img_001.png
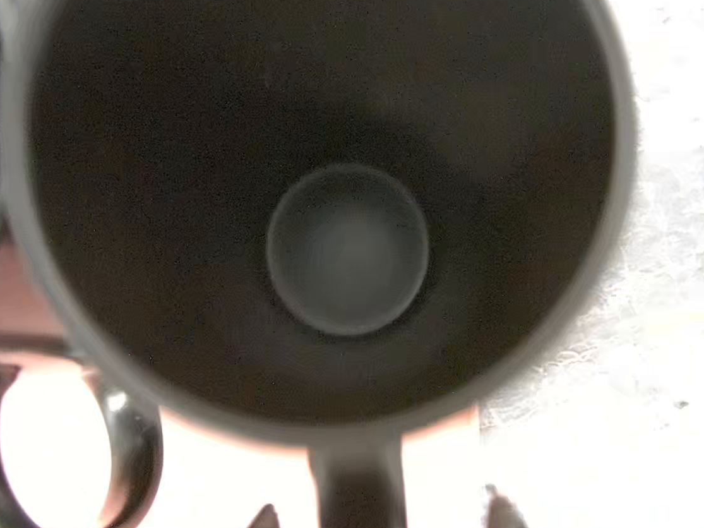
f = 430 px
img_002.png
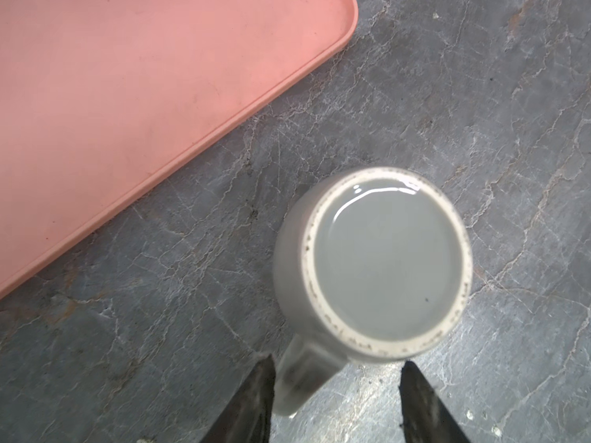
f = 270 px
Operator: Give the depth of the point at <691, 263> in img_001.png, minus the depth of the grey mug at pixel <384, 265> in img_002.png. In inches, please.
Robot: 3.4
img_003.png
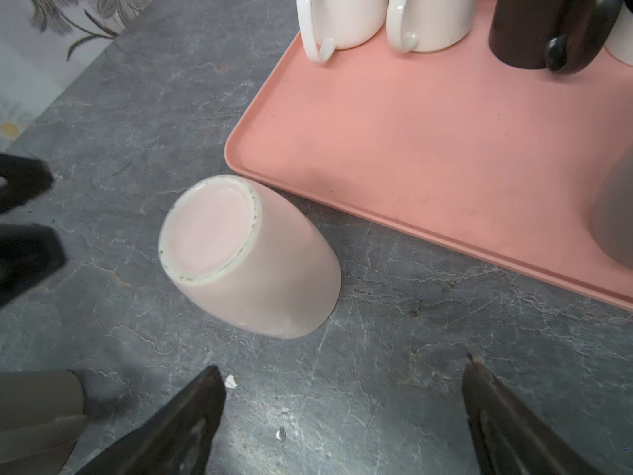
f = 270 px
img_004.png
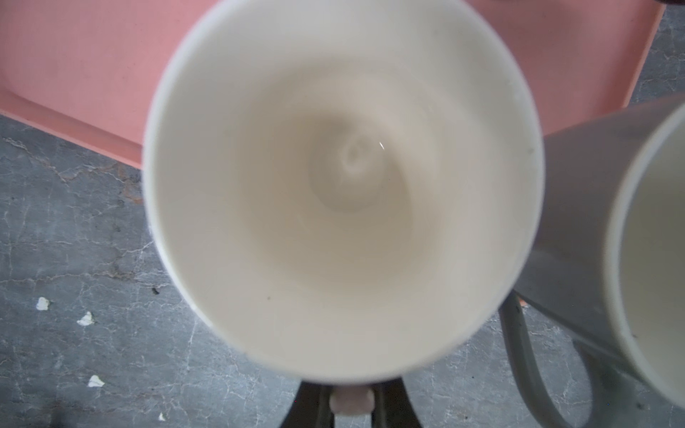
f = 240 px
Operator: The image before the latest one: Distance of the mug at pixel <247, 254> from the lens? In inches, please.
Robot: 4.7
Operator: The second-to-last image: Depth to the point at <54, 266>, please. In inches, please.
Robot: 4.2
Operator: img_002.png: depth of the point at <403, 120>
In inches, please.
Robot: 7.6
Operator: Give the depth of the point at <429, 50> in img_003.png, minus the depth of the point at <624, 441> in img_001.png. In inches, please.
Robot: 4.0
